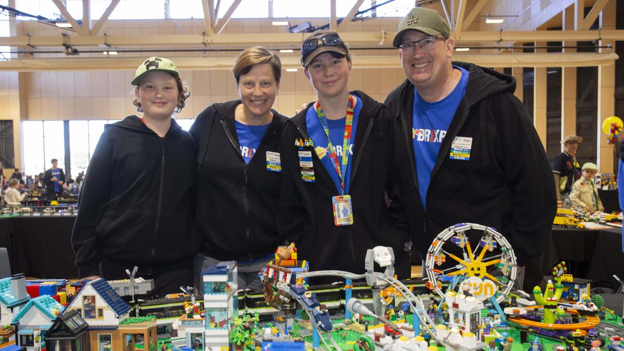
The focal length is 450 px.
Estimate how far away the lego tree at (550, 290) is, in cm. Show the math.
Edge pixels: (561, 262), (549, 323)
Actual size ≈ 30.3 cm
Size in pixels = √((561 − 549)² + (323 − 262)²) = 62 px
Depth = focal length × actual size / size in pixels = 450 × 30.3 / 62 = 219.9 cm
